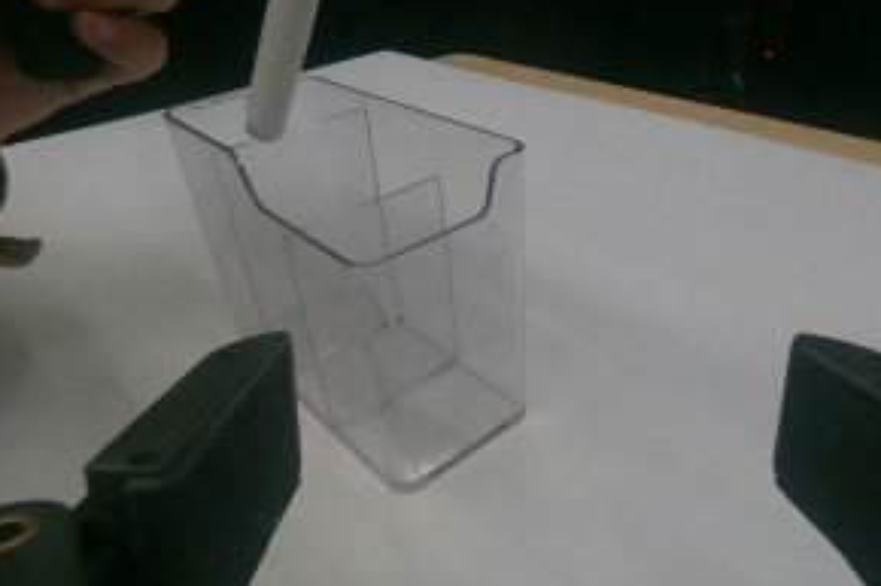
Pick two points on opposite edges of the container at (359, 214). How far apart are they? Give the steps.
Actual span ≈ 14.9 cm
Edge pixels: (326, 81), (453, 461)
Span in pixels = sqrt((453 - 326)^2 + (461 - 81)^2) = 401 px
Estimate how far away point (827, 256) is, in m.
0.32
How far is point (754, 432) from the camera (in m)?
0.23
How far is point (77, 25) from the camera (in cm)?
19.9
